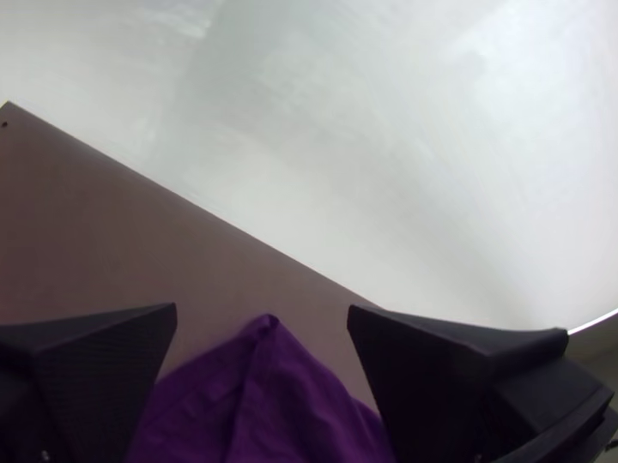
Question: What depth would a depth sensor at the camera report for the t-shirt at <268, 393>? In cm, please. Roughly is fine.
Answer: 22 centimeters, roughly.

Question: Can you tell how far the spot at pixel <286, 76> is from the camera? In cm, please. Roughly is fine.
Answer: Around 28 centimeters.

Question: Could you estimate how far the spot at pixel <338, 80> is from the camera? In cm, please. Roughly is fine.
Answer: Estimated at 28 centimeters.

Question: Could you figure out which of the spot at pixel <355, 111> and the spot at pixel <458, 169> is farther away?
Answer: Looks like the spot at pixel <458, 169>.

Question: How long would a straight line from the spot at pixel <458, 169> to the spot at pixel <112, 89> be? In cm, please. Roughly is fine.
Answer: roughly 45 centimeters

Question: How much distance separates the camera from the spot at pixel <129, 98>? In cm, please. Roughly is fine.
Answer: I'd say 29 centimeters.

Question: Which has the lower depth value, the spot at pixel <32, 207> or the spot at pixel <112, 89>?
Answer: The spot at pixel <32, 207>, I think.

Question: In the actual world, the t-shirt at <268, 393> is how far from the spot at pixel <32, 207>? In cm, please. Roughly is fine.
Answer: Best guess: 25 centimeters.

